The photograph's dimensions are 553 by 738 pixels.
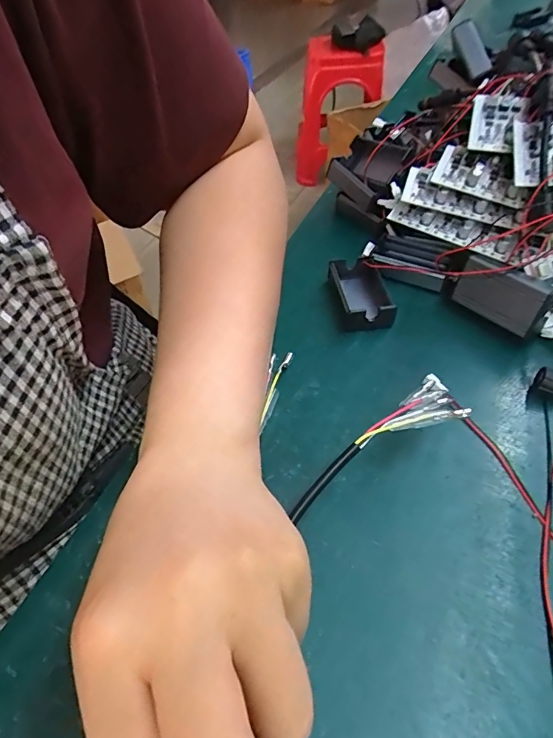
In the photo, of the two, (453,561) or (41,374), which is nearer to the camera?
(41,374)

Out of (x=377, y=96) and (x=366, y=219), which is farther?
(x=377, y=96)

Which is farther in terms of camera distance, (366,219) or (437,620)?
(366,219)

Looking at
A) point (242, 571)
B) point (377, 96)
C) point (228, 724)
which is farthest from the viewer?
point (377, 96)

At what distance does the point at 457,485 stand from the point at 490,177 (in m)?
0.188

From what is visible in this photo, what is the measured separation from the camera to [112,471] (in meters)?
0.249

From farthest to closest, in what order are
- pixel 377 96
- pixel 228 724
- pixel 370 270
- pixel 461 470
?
pixel 377 96
pixel 370 270
pixel 461 470
pixel 228 724

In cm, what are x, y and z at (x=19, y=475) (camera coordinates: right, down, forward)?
(-9.3, 3.9, 15.9)

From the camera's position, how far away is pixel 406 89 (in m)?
0.545

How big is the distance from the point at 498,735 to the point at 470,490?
87mm

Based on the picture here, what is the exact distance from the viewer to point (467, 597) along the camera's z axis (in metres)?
0.170

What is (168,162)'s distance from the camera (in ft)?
0.710

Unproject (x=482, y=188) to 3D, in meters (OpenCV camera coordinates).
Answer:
(0.124, -0.108, 0.264)

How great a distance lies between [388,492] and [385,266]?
0.146 m

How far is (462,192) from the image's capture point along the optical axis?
266 millimetres

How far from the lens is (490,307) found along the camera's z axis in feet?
0.846

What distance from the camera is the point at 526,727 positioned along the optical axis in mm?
144

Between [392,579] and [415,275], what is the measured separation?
0.187 m

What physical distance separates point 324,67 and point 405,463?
1776mm

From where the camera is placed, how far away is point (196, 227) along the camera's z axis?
0.740 feet

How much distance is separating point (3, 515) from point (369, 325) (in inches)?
8.01

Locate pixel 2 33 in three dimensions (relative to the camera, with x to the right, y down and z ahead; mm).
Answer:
(-80, -98, 127)

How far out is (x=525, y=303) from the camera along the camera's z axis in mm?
241
